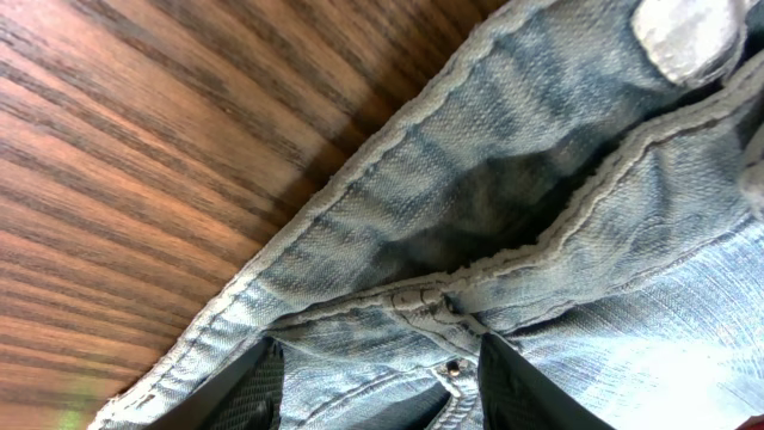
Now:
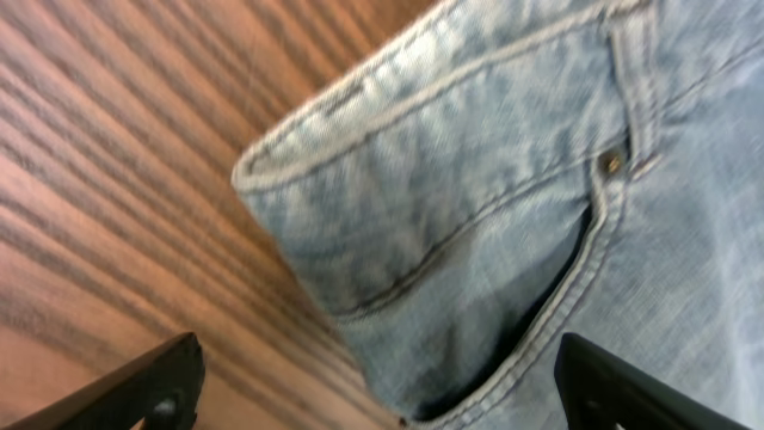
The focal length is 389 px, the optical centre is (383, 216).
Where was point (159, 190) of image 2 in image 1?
[98, 287]
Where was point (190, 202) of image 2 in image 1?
[143, 292]
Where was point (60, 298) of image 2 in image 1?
[19, 377]
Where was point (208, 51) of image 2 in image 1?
[108, 133]
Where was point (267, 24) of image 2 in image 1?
[198, 84]
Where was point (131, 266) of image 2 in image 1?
[92, 348]
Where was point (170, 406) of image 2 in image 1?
on the gripper
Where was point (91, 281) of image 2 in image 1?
[49, 362]
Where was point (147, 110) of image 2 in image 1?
[42, 213]
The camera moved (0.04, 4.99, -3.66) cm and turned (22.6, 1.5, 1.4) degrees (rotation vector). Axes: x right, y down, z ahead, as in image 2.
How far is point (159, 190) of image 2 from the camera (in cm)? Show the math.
In image 1: (98, 287)
Lens distortion: small
With the camera's turn undone = (98, 287) rotated by (-22.6, -1.5, -1.4) degrees = (33, 481)
Shift in y = 481 - 190 = 291 px
Pixels from centre = 481 - 216 = 265 px
Depth = (focal length · move down - pixels from centre · move ahead) / shift = (389 · 4.99 - 265 · (-3.66)) / 291 = (1941.11 - (-969.9)) / 291 = 2911.01 / 291 = 10.0 cm
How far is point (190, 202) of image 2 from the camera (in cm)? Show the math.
In image 1: (143, 292)
Lens distortion: small
With the camera's turn undone = (143, 292) rotated by (-22.6, -1.5, -1.4) degrees = (87, 486)
Shift in y = 486 - 202 = 284 px
Pixels from centre = 486 - 216 = 270 px
Depth = (focal length · move down - pixels from centre · move ahead) / shift = (389 · 4.99 - 270 · (-3.66)) / 284 = (1941.11 - (-988.2)) / 284 = 2929.31 / 284 = 10.3 cm
